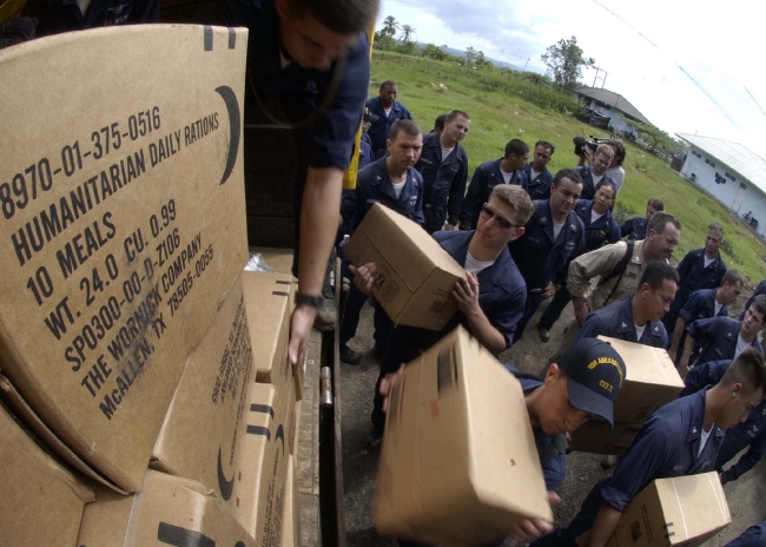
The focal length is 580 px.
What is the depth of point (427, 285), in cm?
177.1
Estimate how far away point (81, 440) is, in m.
0.637
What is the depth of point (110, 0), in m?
0.974
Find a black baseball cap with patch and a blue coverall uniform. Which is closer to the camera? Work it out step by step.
Black baseball cap with patch: at (593, 376), depth ≈ 136.7 cm
Blue coverall uniform: at (490, 302), depth ≈ 204.2 cm
Comparison: 136.7 < 204.2
Closer to the camera: black baseball cap with patch
